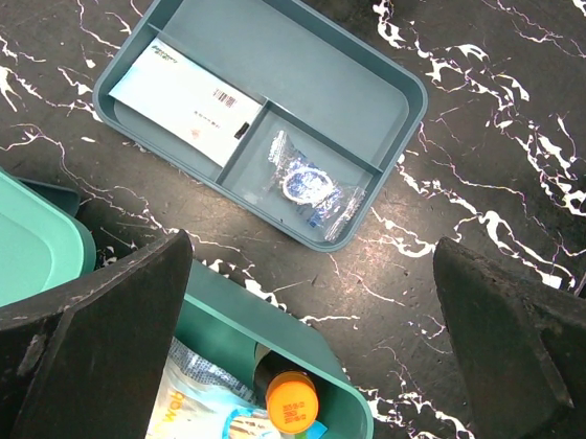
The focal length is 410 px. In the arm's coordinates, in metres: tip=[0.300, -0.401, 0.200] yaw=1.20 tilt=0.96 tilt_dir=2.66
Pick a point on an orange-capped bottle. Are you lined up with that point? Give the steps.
Orange-capped bottle: at (284, 384)
Where the gripper would land if it went straight down: (280, 232)
Error right in the picture ≈ -0.002 m
Error up in the picture ≈ -0.081 m
Picture right, in the arm's axes = (cos(yaw), sin(yaw)) = (cos(1.20), sin(1.20)) = (0.362, 0.932)
Picture up, in the arm's axes = (-sin(yaw), cos(yaw)) = (-0.932, 0.362)
Move = error right × picture right + error up × picture up = -0.002 × (0.362, 0.932) + (-0.081) × (-0.932, 0.362) = (0.075, -0.031) m
Goal = tip + move = (0.300, -0.401) + (0.075, -0.031) = (0.375, -0.432) m
Length of the move = √(0.075² + (-0.031)²) = 0.081 m
Lined up (within 0.02 m)? 0.081 ≥ 0.02, so no
